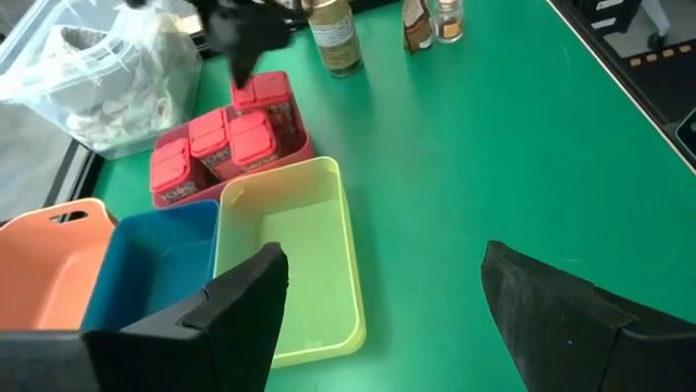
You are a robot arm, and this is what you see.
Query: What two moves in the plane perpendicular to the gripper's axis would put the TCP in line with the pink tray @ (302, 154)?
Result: 0.06 meters to the left and 0.03 meters down
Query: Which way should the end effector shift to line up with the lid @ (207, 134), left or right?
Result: left
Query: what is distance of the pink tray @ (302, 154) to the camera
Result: approximately 0.39 meters
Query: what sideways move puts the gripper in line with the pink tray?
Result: 0.06 meters to the left
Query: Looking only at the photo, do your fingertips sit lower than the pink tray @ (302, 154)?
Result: yes
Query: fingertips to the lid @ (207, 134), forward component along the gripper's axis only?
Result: approximately 0.31 meters
